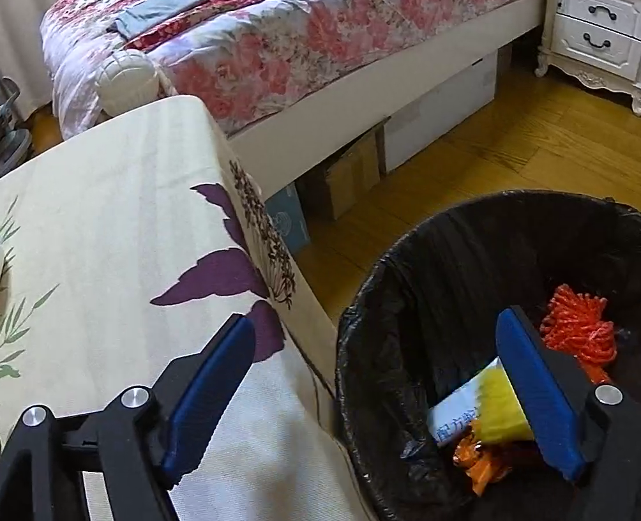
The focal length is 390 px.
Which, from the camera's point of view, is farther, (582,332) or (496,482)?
(582,332)

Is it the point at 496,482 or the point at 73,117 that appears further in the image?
the point at 73,117

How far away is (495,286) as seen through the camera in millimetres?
280

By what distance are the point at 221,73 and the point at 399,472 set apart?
0.59 metres

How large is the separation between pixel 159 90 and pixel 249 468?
1.736 ft

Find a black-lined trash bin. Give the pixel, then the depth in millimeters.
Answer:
(369,317), 232 millimeters

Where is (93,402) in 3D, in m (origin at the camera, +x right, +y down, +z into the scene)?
(-0.099, 0.063, 0.141)

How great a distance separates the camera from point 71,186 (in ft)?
0.81

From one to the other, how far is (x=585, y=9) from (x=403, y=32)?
999 mm

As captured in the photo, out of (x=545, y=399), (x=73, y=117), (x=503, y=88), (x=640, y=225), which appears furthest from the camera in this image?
(x=503, y=88)

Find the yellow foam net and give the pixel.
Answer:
(500, 410)

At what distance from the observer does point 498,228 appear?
0.898 ft

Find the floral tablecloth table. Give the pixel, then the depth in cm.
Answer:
[114,234], 20.5 cm

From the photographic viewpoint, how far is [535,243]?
0.924 ft

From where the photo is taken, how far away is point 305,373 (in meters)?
0.17

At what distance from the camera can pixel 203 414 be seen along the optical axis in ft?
0.28

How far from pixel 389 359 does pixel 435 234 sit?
0.09 metres

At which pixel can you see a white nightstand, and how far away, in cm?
[603,27], 104.0 cm

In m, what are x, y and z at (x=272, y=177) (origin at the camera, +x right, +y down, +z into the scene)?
(-0.100, -0.167, 0.786)

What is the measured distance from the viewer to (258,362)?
150 mm

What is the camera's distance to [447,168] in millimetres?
1131
